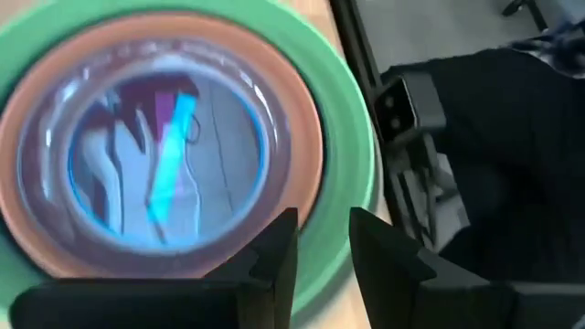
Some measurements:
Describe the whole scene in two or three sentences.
Round dishes in green, terracotta and translucent blue are nested together on a light tabletop, with pale utensil-like items and a bright turquoise strip in the innermost one. Black gripper fingers reach in from the bottom edge. To the right, past the table's dark edge, are a gray floor and dark, blurry fabric.
is it lined up with the translucent blue plate at <164, 164> within 0.04 meters or not
True or false?
false
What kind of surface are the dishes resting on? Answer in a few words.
A light tan tabletop
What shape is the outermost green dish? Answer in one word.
Round
Estimate the straight-line distance from the gripper tips to the terracotta plate at <292, 119>. In meters, please.
approx. 0.112 meters
